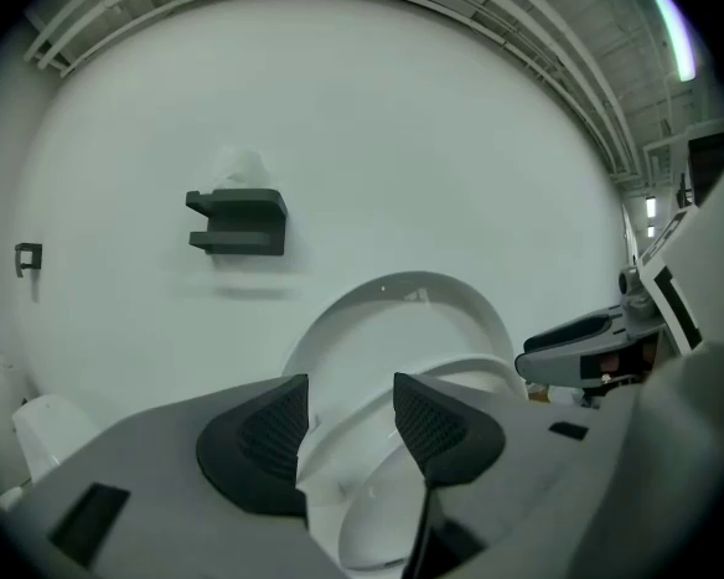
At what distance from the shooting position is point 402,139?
398mm

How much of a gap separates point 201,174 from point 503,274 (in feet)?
2.78

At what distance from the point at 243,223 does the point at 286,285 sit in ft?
0.51

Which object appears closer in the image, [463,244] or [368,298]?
[368,298]

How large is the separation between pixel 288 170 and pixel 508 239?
2.135 feet

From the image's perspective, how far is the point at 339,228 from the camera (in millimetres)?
377

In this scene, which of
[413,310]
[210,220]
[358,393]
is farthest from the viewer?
[210,220]

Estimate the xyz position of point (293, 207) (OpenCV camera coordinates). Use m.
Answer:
(-0.142, -0.170, 0.352)

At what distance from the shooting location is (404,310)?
0.23 metres

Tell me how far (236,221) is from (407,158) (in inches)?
16.66

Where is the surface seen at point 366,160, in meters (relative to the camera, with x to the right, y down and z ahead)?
(0.013, -0.299, 0.381)

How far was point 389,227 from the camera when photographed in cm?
40.3

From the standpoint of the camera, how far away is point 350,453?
0.19 meters

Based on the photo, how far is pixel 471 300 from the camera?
0.24m

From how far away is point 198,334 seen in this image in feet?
1.04

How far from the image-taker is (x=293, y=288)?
1.188 ft

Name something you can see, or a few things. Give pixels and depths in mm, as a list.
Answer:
- lid (392,331): 223 mm
- black holder (237,218): 313 mm

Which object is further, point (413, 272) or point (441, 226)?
point (441, 226)
